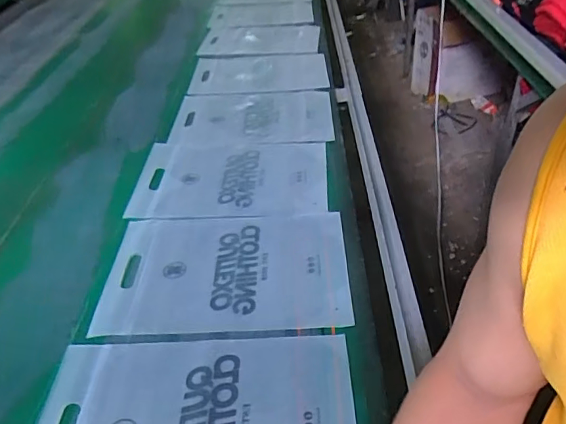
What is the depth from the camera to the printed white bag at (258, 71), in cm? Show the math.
Opposite edges: (192, 77), (328, 71)
Actual size across the view ≈ 37.9 cm
Size in the image = √((328 − 192)² + (77 − 71)²) = 136 px
Focal length ≈ 490 px
Distance from the camera = focal length × actual size ÷ size in the image = 490 × 37.9 ÷ 136 = 136.6 cm
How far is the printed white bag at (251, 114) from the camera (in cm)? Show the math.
Opposite edges: (173, 123), (332, 117)
Actual size across the view ≈ 37.6 cm
Size in the image = √((332 − 173)² + (123 − 117)²) = 159 px
Distance from the camera = focal length × actual size ÷ size in the image = 490 × 37.6 ÷ 159 = 115.9 cm
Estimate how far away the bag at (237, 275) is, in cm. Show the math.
Opposite edges: (106, 280), (348, 270)
Actual size across the view ≈ 37.6 cm
Size in the image = √((348 − 106)² + (280 − 270)²) = 242 px
Distance from the camera = focal length × actual size ÷ size in the image = 490 × 37.6 ÷ 242 = 76.1 cm
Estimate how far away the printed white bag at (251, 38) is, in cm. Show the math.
Opposite edges: (201, 43), (320, 38)
Actual size across the view ≈ 35.5 cm
Size in the image = √((320 − 201)² + (43 − 38)²) = 119 px
Distance from the camera = focal length × actual size ÷ size in the image = 490 × 35.5 ÷ 119 = 146.2 cm
